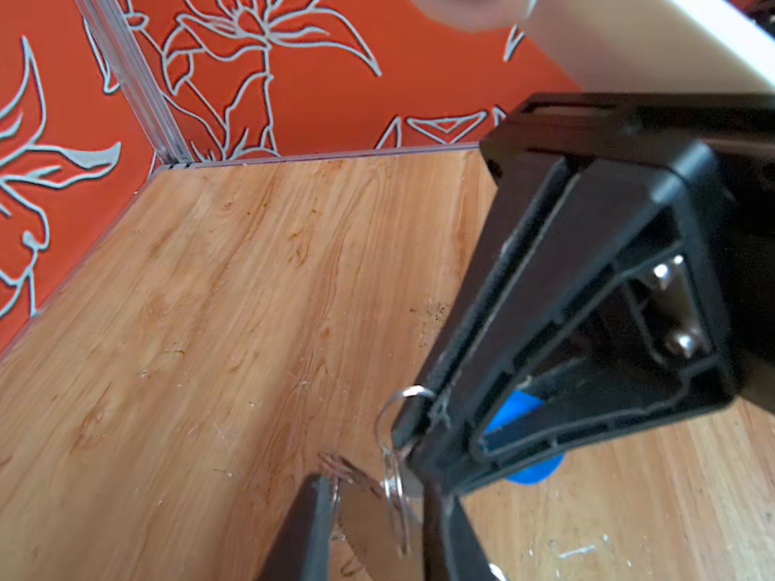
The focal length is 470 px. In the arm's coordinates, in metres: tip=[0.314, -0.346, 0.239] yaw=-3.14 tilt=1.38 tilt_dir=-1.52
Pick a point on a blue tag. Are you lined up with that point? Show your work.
Blue tag: at (527, 472)
Going straight down, the gripper lands: below the image
Error right in the image ≈ 0.035 m
Error up in the image ≈ 0.018 m
Image right, in the arm's axes = (cos(yaw), sin(yaw)) = (cos(-3.14), sin(-3.14)) = (-1.000, -0.002)
Image up, in the arm's axes = (-sin(yaw), cos(yaw)) = (0.002, -1.000)
Move = error right × image right + error up × image up = 0.035 × (-1.000, -0.002) + 0.018 × (0.002, -1.000) = (-0.035, -0.018) m
Goal = tip + move = (0.314, -0.346) + (-0.035, -0.018) = (0.279, -0.364) m
Length of the move = √((-0.035)² + (-0.018)²) = 0.039 m
Lined up (within 0.02 m)? 0.039 ≥ 0.02, so no
